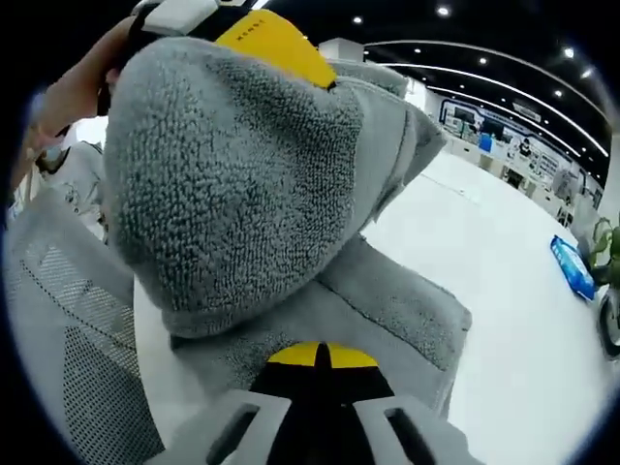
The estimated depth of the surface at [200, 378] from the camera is 3.6 inches.
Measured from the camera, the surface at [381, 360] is 4.0 inches away.
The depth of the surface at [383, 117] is 3.1 inches.
